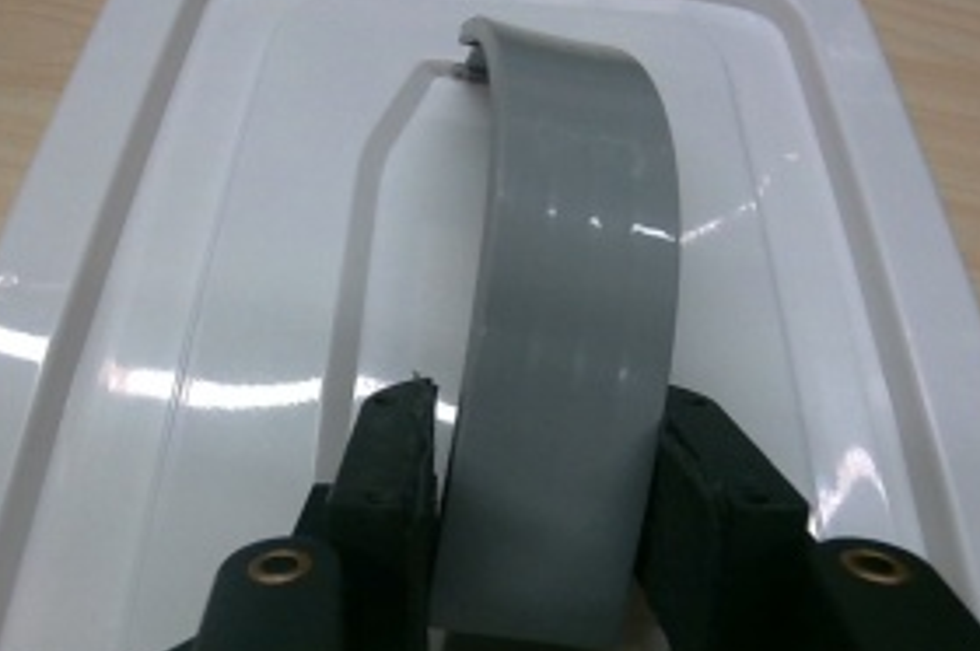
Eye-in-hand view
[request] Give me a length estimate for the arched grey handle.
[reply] 7.2 cm
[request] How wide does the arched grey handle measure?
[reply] 2.2 cm
